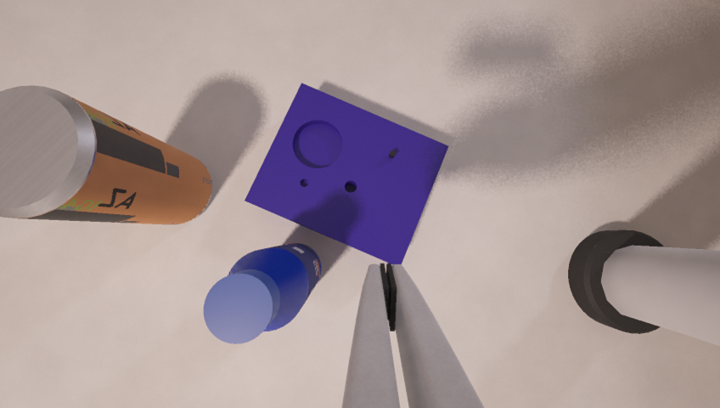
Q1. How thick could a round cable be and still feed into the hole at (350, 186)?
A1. 0.4in.

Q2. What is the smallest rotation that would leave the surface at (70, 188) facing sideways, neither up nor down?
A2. 44°.

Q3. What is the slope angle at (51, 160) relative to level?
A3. 0°.

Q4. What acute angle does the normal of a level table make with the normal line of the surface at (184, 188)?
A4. 90°.

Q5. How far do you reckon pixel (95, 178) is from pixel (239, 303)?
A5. 3.9in.

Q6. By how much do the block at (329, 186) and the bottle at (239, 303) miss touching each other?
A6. 0.6in.

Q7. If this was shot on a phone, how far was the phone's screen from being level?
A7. 6°.

